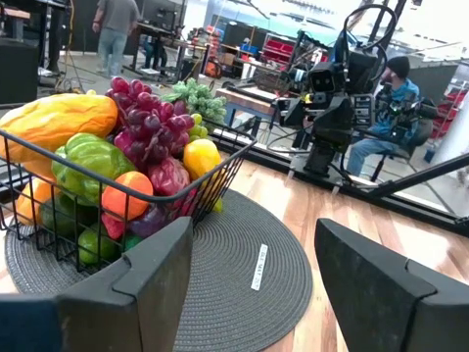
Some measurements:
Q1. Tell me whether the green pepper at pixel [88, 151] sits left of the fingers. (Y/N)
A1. Y

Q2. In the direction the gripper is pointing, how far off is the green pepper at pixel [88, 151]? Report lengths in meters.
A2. Moving straight along its axis, the tool tip reaches the level of the green pepper at pixel [88, 151] after 0.168 m.

